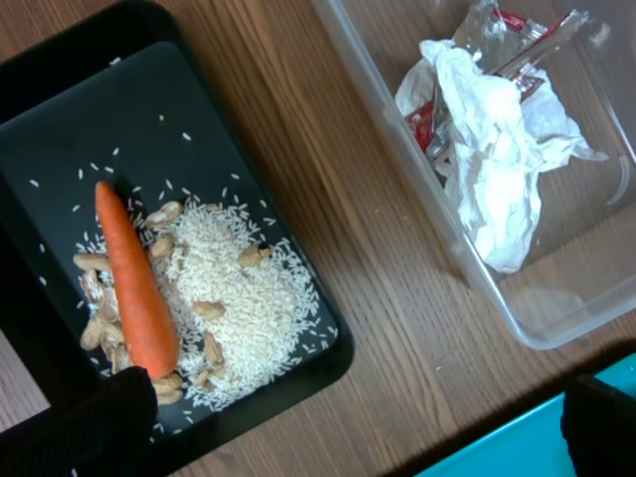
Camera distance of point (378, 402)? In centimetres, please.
around 32.0 cm
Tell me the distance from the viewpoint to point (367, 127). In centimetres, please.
around 30.9 cm
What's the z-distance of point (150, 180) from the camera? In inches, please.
around 12.3 in
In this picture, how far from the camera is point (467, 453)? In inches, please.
around 12.3 in
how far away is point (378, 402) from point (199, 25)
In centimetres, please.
around 30.0 cm
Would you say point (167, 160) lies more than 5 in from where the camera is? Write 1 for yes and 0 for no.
1
